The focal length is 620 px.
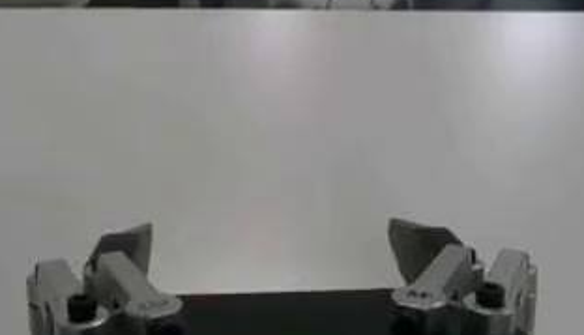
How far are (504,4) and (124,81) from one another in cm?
267.0

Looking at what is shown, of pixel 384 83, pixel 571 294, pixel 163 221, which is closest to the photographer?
pixel 571 294

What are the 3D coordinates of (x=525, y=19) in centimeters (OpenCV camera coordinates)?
(22.6, -14.3, 59.7)

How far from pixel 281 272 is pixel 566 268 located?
14.7 cm

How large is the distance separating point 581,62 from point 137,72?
1.214ft

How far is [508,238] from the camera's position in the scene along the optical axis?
342mm

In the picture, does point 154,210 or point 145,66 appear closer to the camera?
point 154,210

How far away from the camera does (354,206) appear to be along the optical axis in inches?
14.29

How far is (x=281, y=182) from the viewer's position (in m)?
0.384

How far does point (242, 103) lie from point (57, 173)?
0.465ft

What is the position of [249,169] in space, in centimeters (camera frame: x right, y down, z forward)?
(-2.7, 0.1, 39.5)

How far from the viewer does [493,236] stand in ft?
1.125

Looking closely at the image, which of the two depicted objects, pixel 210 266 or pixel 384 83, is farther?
pixel 384 83

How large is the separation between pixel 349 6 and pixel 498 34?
5.477ft

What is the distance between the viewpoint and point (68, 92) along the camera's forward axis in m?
0.477

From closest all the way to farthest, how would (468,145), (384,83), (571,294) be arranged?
(571,294) < (468,145) < (384,83)

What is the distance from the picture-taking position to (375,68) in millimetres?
510

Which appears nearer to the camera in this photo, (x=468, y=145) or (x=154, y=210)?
(x=154, y=210)

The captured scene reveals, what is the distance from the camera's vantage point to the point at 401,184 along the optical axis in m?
0.382

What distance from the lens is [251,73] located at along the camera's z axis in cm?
49.9

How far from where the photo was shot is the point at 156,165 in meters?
0.396

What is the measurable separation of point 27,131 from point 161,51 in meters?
0.149

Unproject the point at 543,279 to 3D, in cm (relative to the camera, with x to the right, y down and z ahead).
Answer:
(12.7, 5.7, 31.7)
